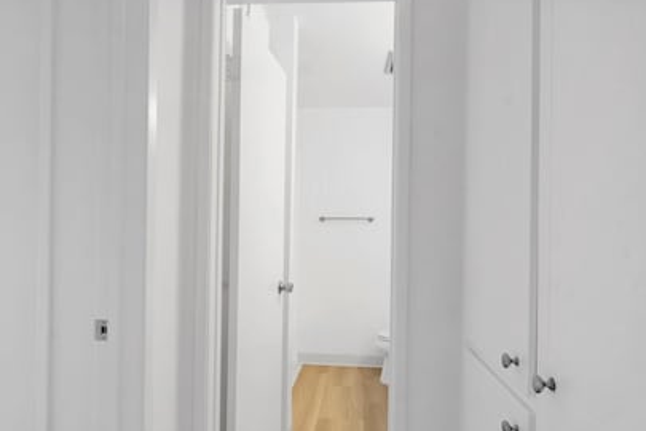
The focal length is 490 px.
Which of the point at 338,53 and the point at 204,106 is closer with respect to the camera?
the point at 204,106

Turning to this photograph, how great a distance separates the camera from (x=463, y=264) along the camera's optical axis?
157 centimetres

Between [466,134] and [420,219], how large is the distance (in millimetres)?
303

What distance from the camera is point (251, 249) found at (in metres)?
1.99

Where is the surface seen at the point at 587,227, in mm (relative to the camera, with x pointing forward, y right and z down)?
(742, 402, 19)

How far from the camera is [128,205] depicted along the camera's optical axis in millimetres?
1338

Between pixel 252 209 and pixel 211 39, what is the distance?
0.66m

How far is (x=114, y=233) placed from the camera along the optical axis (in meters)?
1.34

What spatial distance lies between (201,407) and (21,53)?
1.20 meters

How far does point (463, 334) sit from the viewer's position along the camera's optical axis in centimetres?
156

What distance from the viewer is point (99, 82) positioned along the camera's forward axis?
1.41 metres

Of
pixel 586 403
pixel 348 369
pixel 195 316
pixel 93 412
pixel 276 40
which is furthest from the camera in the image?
pixel 348 369

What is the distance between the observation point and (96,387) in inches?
52.4

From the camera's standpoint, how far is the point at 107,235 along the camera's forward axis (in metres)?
1.35

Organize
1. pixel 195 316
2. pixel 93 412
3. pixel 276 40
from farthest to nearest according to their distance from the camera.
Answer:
pixel 276 40 → pixel 195 316 → pixel 93 412

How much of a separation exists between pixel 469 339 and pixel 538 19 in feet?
2.94

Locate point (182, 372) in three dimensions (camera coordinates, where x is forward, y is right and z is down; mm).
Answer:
(1618, -464, 522)

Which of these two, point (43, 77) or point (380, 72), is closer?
point (43, 77)

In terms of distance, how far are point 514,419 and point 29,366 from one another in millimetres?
1312

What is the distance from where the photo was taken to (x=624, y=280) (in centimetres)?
64

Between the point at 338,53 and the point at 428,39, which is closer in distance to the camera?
the point at 428,39

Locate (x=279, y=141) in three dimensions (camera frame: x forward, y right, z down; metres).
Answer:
(2.42, -0.21, -0.36)

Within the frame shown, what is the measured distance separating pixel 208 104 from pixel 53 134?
0.48 m
